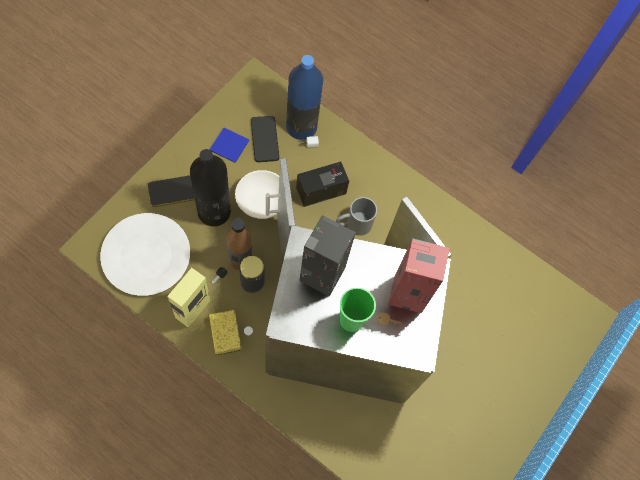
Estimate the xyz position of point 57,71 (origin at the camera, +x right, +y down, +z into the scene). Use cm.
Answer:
(-101.1, -64.9, 293.1)

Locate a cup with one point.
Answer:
(356,308)

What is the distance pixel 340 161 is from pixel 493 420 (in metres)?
0.762

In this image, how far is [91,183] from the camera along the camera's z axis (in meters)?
2.763

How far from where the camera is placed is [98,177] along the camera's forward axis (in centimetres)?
277.4

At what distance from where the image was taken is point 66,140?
9.259 ft

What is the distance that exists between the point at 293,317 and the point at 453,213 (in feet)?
2.279

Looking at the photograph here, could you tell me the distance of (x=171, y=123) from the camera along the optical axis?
2.880m

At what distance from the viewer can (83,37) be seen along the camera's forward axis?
9.837 feet

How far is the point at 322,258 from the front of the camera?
142.0 cm

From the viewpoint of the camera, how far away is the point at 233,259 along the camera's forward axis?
6.238 ft

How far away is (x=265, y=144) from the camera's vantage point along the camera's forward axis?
209.8cm

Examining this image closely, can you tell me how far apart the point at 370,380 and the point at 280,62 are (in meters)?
1.684

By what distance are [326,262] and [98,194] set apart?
5.134 ft

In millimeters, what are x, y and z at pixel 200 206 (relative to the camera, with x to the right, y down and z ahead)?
(-299, -84, 1908)

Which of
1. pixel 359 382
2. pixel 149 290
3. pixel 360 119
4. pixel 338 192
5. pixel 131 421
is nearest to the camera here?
pixel 359 382

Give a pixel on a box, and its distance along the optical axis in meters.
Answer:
(189,297), 1.745 meters

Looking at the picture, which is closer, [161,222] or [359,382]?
[359,382]

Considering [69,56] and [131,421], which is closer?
[131,421]
